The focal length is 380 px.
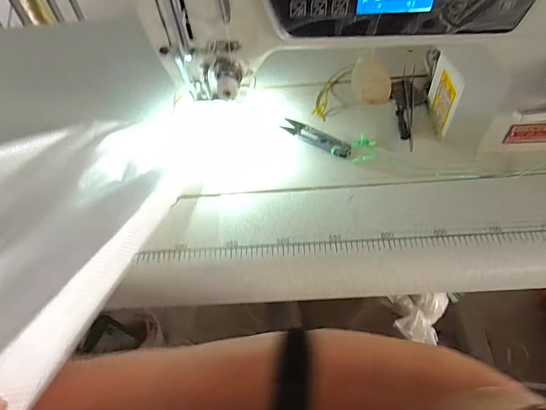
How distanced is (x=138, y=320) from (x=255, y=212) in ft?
2.139

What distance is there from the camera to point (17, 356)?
163 millimetres

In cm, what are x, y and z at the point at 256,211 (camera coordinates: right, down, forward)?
(-1.7, 0.7, 38.8)

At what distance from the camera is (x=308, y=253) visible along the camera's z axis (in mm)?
356

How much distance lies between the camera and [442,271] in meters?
0.349

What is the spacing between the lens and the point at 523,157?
0.401 m

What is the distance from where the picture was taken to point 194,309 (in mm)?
983

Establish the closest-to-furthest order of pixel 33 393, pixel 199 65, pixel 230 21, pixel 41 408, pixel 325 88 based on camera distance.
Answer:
pixel 33 393
pixel 41 408
pixel 230 21
pixel 199 65
pixel 325 88

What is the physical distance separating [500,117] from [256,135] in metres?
0.254

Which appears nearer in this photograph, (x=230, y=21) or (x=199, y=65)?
(x=230, y=21)

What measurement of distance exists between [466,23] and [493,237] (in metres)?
0.186

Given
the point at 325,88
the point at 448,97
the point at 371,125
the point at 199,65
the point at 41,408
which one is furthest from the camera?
the point at 325,88

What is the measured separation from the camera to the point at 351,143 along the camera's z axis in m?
0.428

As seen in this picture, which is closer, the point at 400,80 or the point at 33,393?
the point at 33,393

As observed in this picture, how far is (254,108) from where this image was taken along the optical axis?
1.547ft

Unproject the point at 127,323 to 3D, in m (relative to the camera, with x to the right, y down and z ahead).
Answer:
(-0.337, 0.273, 0.879)

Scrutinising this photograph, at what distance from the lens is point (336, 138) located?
0.436m

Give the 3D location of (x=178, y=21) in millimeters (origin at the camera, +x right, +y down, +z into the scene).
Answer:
(-76, -148, 307)

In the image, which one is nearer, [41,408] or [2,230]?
[41,408]

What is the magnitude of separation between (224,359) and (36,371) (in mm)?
93

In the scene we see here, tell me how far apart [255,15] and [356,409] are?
282 mm

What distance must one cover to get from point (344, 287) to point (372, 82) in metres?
0.253

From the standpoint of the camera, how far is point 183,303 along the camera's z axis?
0.345 metres
